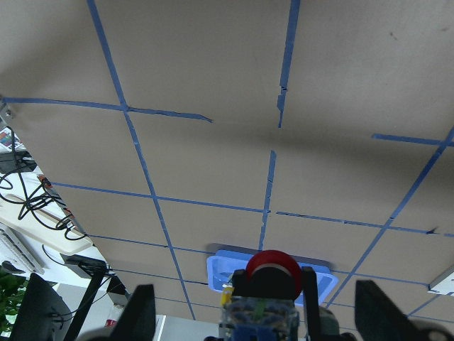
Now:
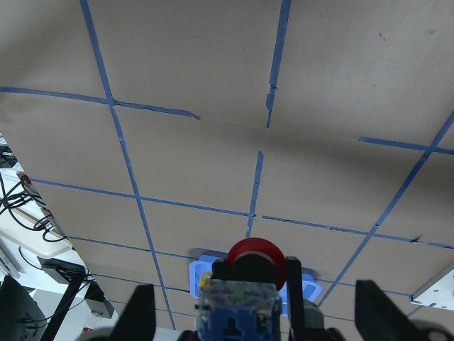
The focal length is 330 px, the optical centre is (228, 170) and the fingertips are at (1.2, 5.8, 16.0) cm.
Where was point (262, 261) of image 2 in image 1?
[279, 273]
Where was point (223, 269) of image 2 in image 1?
[243, 281]
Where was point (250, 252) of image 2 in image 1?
[267, 265]
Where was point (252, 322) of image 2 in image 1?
[273, 339]
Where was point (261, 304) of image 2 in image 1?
[280, 322]
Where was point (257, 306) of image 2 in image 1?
[276, 324]
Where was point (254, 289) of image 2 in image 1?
[273, 306]
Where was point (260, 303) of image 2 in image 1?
[279, 321]
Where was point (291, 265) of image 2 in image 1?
[307, 275]
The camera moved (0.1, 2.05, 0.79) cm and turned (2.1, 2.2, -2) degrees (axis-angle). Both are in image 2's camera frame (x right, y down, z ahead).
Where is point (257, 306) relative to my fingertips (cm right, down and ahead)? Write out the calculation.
In image 1: (276, 324)
Lens distortion: small
Corrected for the turn = (276, 324) rotated by (-2.1, -2.2, 2) degrees = (258, 340)
Shift in y = 340 - 306 = 34 px
Pixels from centre = 340 - 170 = 170 px
Depth = (focal length · move down - pixels from centre · move ahead) / shift = (330 · 2.05 - 170 · 0.79) / 34 = (676.5 - 134.3) / 34 = 542.2 / 34 = 15.9 cm
Right of the camera = (x - centre x) · depth / focal length = (257 - 228) · 15.9 / 330 = 1.4 cm
Down from the camera = (y - centre y) · depth / focal length = (306 - 170) · 15.9 / 330 = 6.6 cm
From the fingertips = (right, down, depth) - fingertips = (1.4, 6.6, 15.9) - (1.2, 5.8, 16.0) = (0.2, 0.8, -0.1) cm
Between the fingers? yes
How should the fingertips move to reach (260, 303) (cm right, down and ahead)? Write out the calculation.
In image 1: (279, 321)
Lens distortion: small
Corrected for the turn = (279, 321) rotated by (-2.1, -2.2, 2) degrees = (261, 337)
Shift in y = 337 - 303 = 34 px
Pixels from centre = 337 - 170 = 167 px
Depth = (focal length · move down - pixels from centre · move ahead) / shift = (330 · 2.05 - 167 · 0.79) / 34 = (676.5 - 131.93) / 34 = 544.57 / 34 = 16.0 cm
Right of the camera = (x - centre x) · depth / focal length = (260 - 228) · 16.0 / 330 = 1.6 cm
Down from the camera = (y - centre y) · depth / focal length = (303 - 170) · 16.0 / 330 = 6.4 cm
From the fingertips = (right, down, depth) - fingertips = (1.6, 6.4, 16.0) - (1.2, 5.8, 16.0) = (0.4, 0.6, 0.0) cm
Between the fingers? yes
